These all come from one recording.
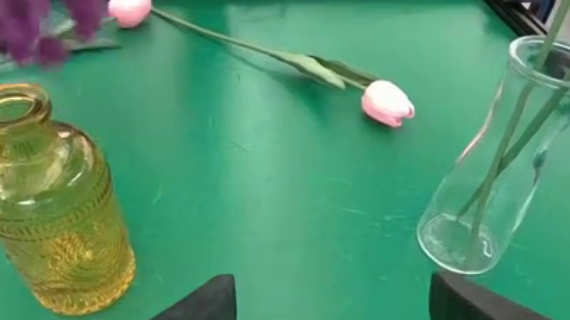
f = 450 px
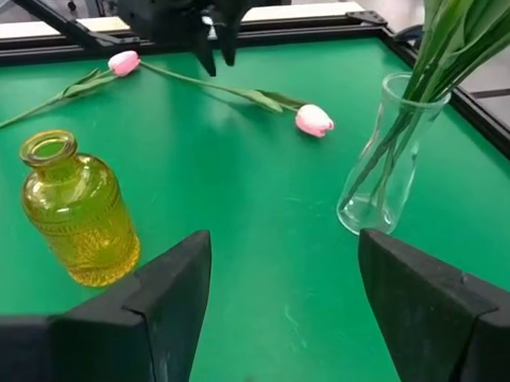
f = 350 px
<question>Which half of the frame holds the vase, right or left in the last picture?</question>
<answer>Right</answer>
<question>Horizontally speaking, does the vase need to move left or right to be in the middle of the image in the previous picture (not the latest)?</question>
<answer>Right</answer>
